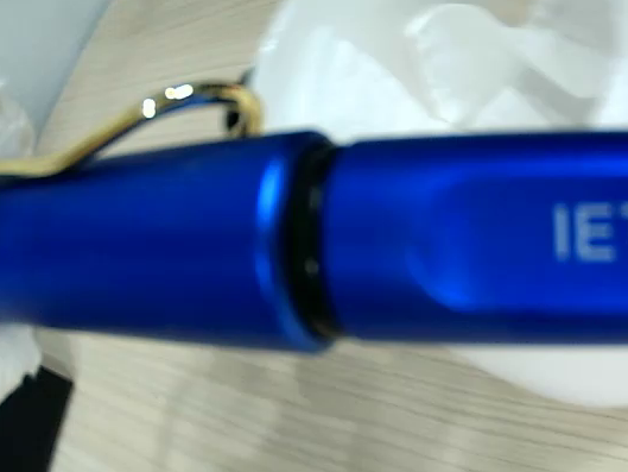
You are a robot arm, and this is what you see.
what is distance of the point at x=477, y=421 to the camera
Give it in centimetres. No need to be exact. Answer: That's 16 centimetres.
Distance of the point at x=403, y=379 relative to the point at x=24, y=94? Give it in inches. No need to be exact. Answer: About 13 inches, straight-line.
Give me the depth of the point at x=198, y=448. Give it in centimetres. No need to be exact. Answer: Around 21 centimetres.
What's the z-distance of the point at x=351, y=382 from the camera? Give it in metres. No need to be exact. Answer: The depth is 0.19 metres.
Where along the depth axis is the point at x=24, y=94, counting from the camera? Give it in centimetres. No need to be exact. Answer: Approximately 40 centimetres.
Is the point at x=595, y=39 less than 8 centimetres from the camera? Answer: no
